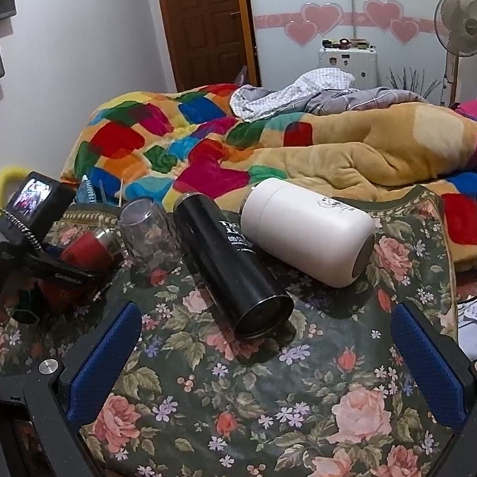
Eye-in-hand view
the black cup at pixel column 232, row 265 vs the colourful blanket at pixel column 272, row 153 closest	black cup
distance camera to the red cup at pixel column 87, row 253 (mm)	338
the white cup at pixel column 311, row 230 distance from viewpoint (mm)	281
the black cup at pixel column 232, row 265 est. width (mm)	61
